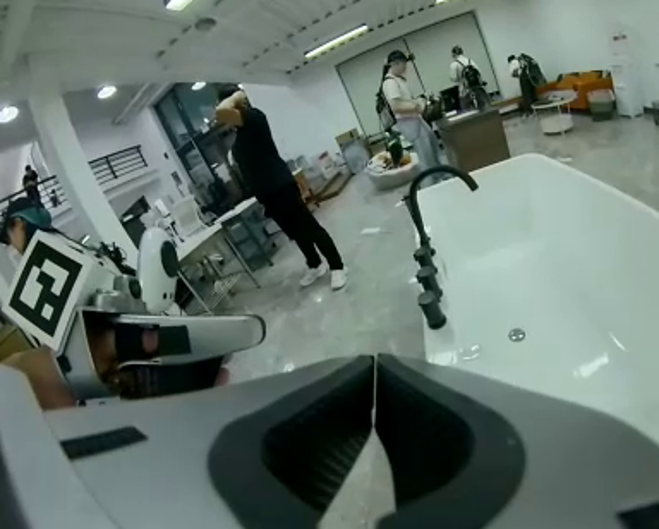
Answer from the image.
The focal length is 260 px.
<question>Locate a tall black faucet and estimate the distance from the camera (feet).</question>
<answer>(x=426, y=255), 2 feet</answer>
